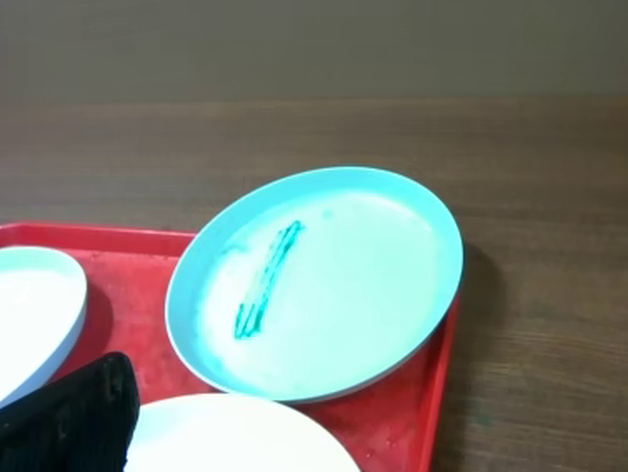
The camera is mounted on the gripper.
What three-part shift, in the hand's frame, reaches the tray at <380, 419> (centimetres)? Round it. Just the number. Positive means right and up and forward. -> -1, -15, +13
